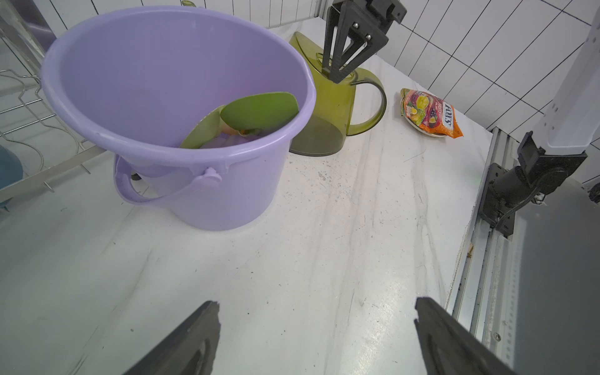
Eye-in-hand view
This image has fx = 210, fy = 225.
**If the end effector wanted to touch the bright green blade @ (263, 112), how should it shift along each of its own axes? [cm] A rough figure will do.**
Left by 4 cm, then up by 6 cm, then forward by 15 cm

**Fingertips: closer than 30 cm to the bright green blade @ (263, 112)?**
Yes

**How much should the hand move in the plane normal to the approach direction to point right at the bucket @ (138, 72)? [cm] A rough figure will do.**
Left by 17 cm, then up by 9 cm

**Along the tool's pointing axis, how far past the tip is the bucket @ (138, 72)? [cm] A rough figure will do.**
Approx. 18 cm

